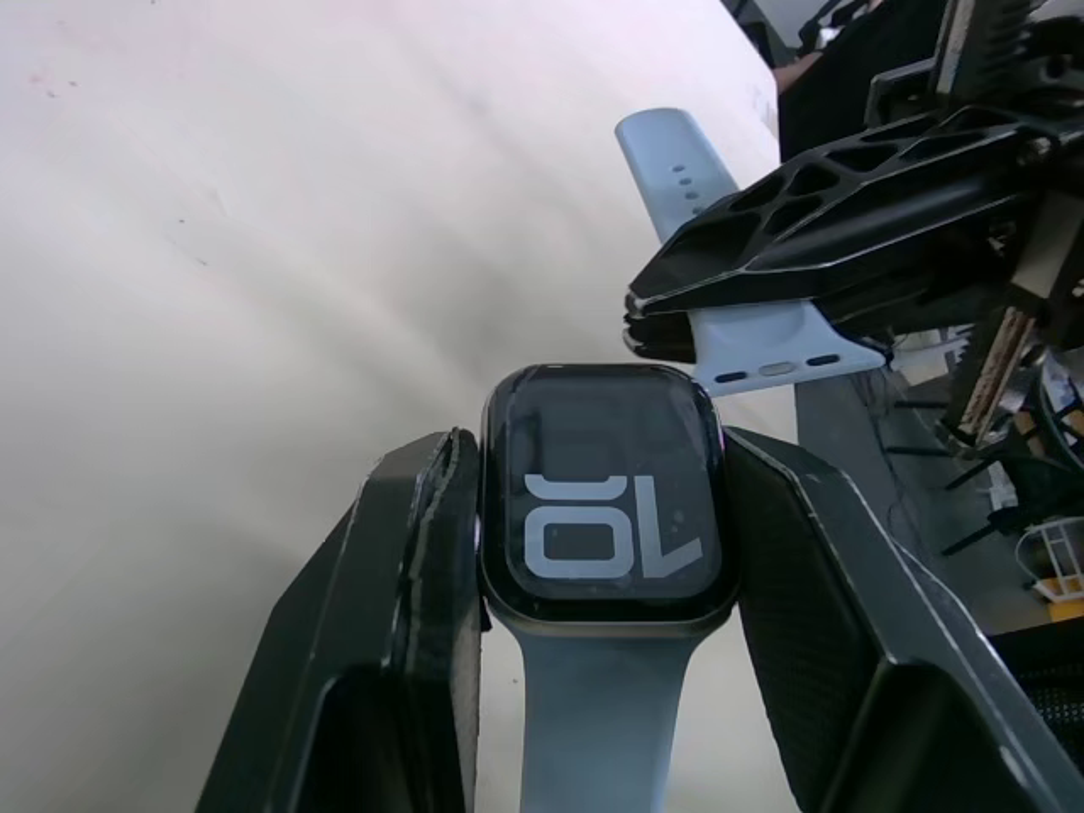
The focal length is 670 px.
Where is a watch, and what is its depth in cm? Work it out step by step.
Location: (607, 549)
Edge pixels: (483, 588), (735, 588)
Size in pixels = 735 - 483 = 252 px
Physical size ≈ 3.1 cm
Distance from the camera = focal length · physical size / size in pixels = 670 · 3.1 / 252 = 8.2 cm
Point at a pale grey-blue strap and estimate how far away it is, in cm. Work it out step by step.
Location: (603, 695)
Edge pixels: (525, 723), (674, 723)
Size in pixels = 674 - 525 = 149 px
Physical size ≈ 2.0 cm
Distance from the camera = focal length · physical size / size in pixels = 670 · 2.0 / 149 = 9.0 cm
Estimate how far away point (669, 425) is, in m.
0.095
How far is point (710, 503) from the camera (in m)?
0.088
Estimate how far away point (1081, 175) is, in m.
0.111
